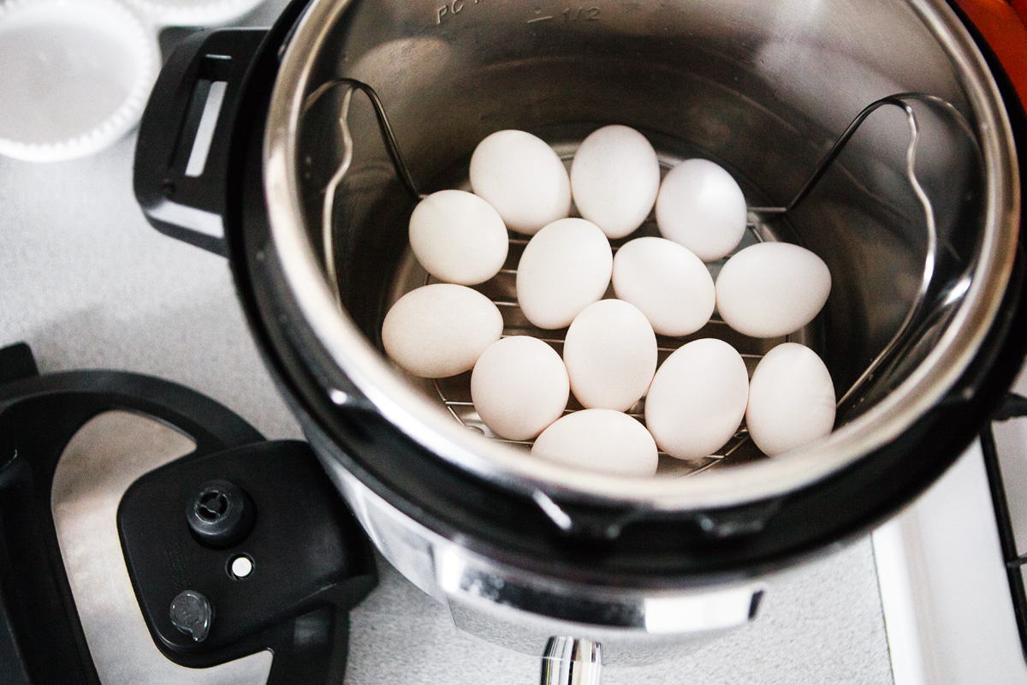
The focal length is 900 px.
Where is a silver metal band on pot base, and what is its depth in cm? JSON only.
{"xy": [543, 598], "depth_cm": 27.1}
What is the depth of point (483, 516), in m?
0.26
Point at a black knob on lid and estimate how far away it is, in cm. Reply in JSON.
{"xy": [221, 514], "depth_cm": 34.5}
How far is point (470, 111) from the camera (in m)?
0.42
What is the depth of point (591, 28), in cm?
39.5
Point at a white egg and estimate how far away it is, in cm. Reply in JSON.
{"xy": [599, 443], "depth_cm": 34.6}
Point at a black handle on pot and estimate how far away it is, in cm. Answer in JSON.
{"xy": [193, 135], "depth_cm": 32.3}
